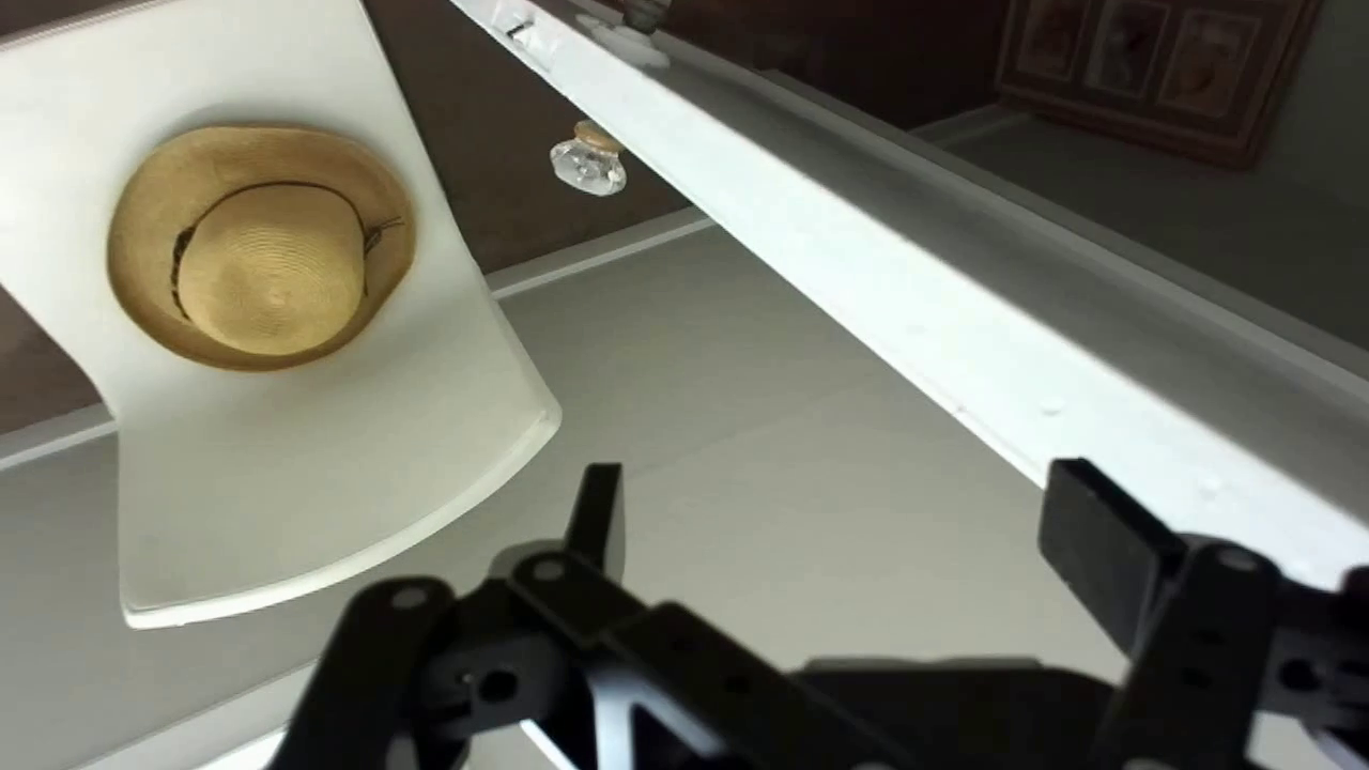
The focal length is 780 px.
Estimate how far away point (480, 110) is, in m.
1.347
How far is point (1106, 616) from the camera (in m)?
0.136
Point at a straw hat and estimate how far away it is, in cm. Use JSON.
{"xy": [263, 212], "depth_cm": 77.7}
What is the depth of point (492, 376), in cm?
87.2
